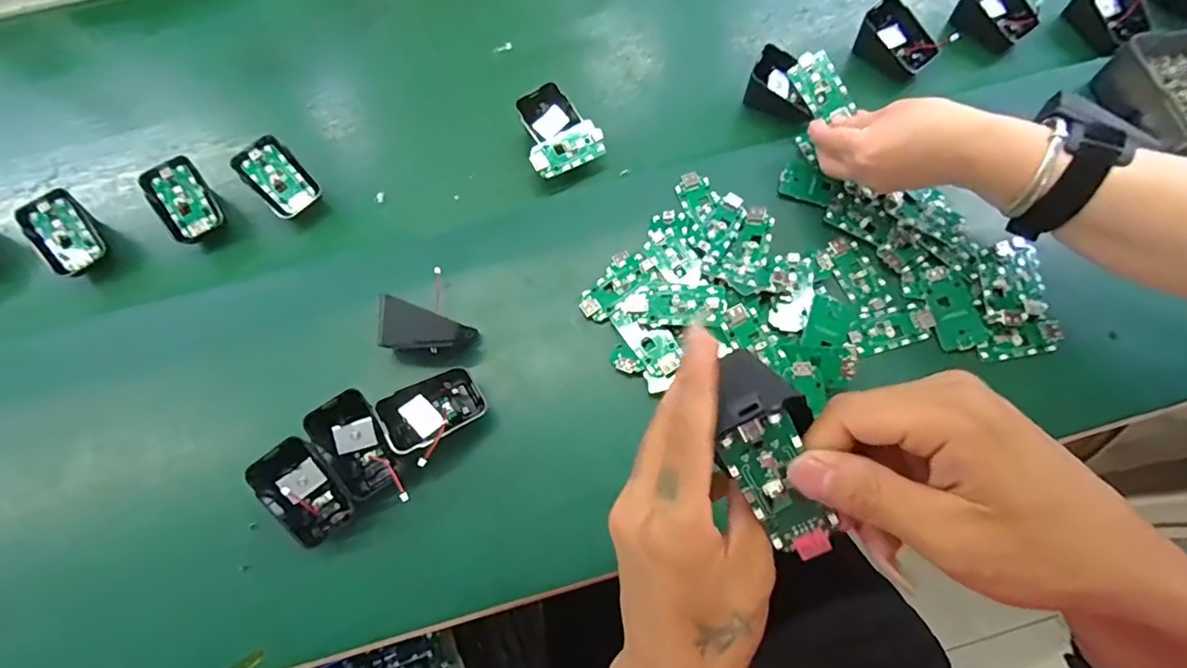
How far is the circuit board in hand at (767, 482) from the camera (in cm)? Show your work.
Endpoints: (745, 421), (808, 560)
Physical size ≈ 6.3 cm
Size in the image = √((808 - 745)² + (560 - 421)²) = 153 px
Focal length ≈ 570 px
Depth = focal length × physical size / size in the image = 570 × 6.3 / 153 = 23.5 cm
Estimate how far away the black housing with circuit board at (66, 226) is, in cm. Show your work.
Endpoints: (34, 199), (90, 267)
Physical size ≈ 7.3 cm
Size in the image = √((90 - 34)² + (267 - 199)²) = 88 px
Depth = focal length × physical size / size in the image = 570 × 7.3 / 88 = 47.3 cm
